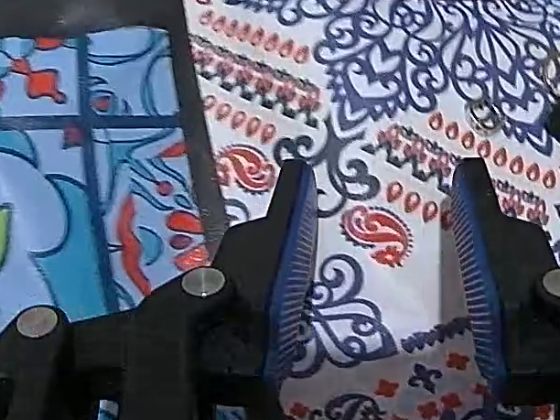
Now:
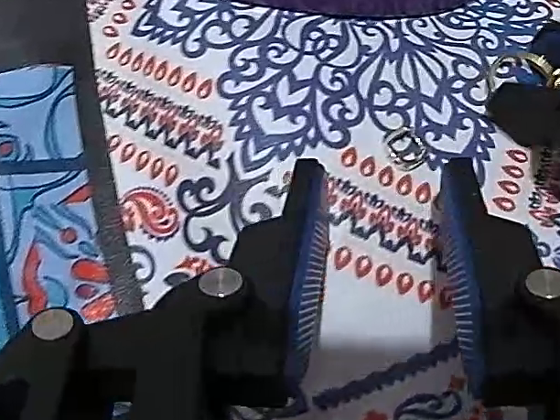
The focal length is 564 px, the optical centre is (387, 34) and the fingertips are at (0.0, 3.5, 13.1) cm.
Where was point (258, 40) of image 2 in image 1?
[351, 13]
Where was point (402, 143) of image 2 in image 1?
[482, 111]
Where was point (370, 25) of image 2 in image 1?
[450, 4]
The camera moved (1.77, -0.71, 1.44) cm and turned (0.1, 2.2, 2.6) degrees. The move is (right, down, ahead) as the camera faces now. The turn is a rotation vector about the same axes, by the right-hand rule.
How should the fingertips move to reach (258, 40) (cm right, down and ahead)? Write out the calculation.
Match in image 1: (351, 13)
Lens distortion: small
Corrected for the turn = (351, 13) rotated by (-0.1, -2.2, -2.6) degrees = (328, 16)
Disparity in x = 328 - 258 = 70 px
Pixels from centre = 328 - 387 = -59 px
Depth = (focal length · move right - pixels from centre · move ahead) / disparity = (564 · 1.77 - (-59) · 1.44) / 70 = (998.28 - (-84.96)) / 70 = 1083.24 / 70 = 15.5 cm
Right of the camera = (x - centre x) · depth / focal length = (258 - 387) · 15.5 / 564 = -3.5 cm
Down from the camera = (y - centre y) · depth / focal length = (40 - 34) · 15.5 / 564 = 0.2 cm
Offset = (right, down, depth) - fingertips = (-3.5, 0.2, 15.5) - (0.0, 3.5, 13.1) = (-3.5, -3.3, 2.4) cm
Between the fingers? no
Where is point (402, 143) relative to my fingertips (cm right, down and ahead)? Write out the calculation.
Match in image 1: (482, 111)
Lens distortion: small
Corrected for the turn = (482, 111) rotated by (-0.1, -2.2, -2.6) degrees = (463, 108)
Disparity in x = 463 - 402 = 61 px
Pixels from centre = 463 - 387 = 76 px
Depth = (focal length · move right - pixels from centre · move ahead) / disparity = (564 · 1.77 - 76 · 1.44) / 61 = (998.28 - 109.44) / 61 = 888.84 / 61 = 14.6 cm
Right of the camera = (x - centre x) · depth / focal length = (402 - 387) · 14.6 / 564 = 0.4 cm
Down from the camera = (y - centre y) · depth / focal length = (143 - 34) · 14.6 / 564 = 2.8 cm
Offset = (right, down, depth) - fingertips = (0.4, 2.8, 14.6) - (0.0, 3.5, 13.1) = (0.4, -0.7, 1.5) cm
Between the fingers? no
